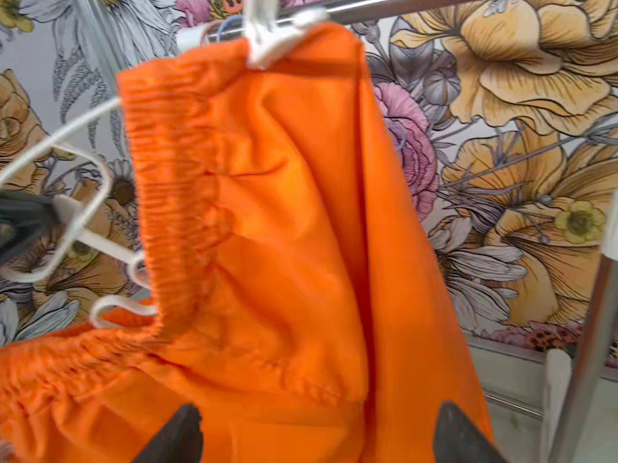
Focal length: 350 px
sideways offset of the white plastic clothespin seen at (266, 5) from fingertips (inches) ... 1.0 left
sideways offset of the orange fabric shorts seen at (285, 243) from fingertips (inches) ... 0.7 left
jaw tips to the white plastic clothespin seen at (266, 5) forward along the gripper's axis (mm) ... 129
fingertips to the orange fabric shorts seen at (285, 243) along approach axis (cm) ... 9.9
